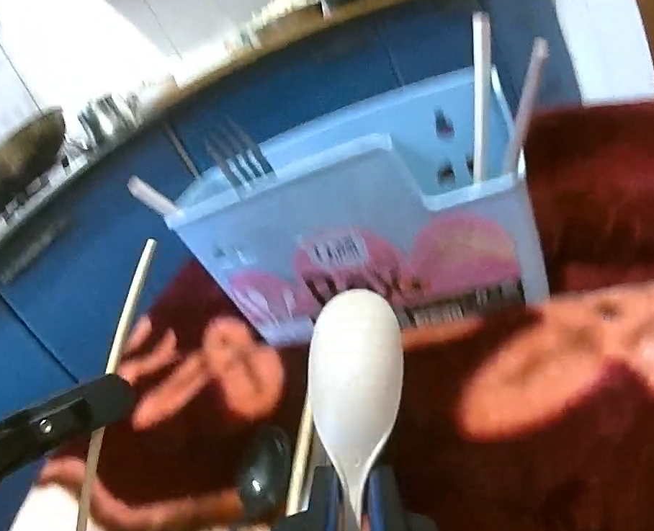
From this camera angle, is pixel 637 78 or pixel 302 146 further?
pixel 637 78

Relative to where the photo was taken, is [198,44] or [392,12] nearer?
[392,12]

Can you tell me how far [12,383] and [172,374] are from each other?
0.514 m

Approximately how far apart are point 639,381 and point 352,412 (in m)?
0.118

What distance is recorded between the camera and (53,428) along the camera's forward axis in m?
0.138

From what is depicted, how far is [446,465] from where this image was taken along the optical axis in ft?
0.501

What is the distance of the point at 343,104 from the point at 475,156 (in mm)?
688

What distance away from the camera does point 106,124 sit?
0.975 m

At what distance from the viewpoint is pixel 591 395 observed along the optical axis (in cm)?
14.6

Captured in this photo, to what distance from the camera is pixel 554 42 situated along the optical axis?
3.777 feet

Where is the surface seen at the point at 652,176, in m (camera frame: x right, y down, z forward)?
(0.218, -0.076, 0.241)

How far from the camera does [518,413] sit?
158 mm

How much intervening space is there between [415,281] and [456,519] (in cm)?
12.1

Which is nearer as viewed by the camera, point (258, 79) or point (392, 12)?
point (258, 79)

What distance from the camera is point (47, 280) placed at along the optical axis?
2.034ft

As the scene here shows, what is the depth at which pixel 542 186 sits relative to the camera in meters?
0.296

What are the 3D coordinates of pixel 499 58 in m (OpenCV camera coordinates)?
(0.442, -0.583, 1.040)

